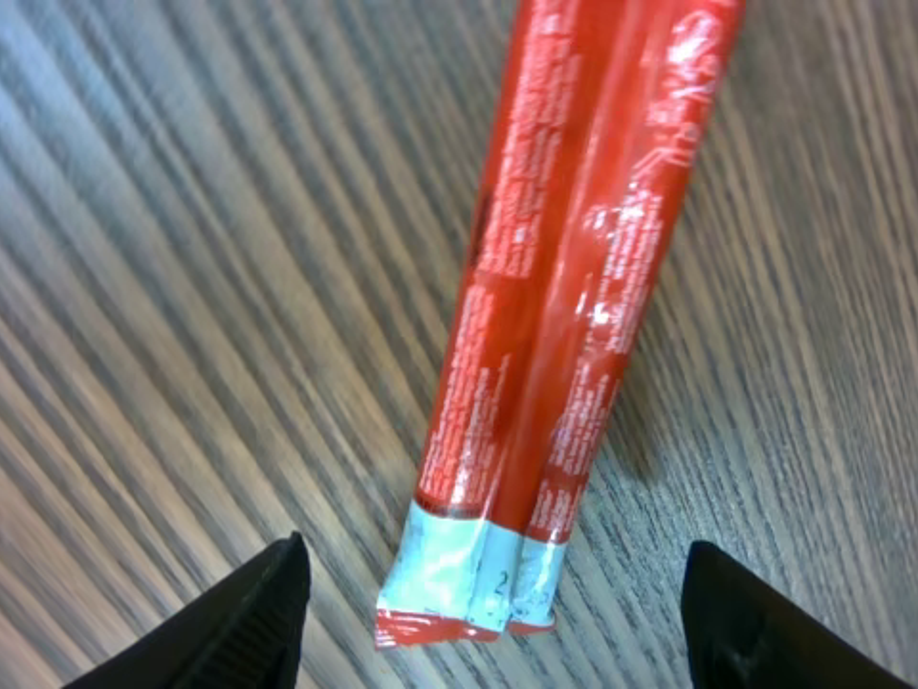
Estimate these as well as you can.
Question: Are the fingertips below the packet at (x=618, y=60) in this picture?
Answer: yes

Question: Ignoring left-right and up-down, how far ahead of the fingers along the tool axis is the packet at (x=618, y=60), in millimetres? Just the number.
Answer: 15

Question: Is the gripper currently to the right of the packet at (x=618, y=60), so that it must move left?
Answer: no

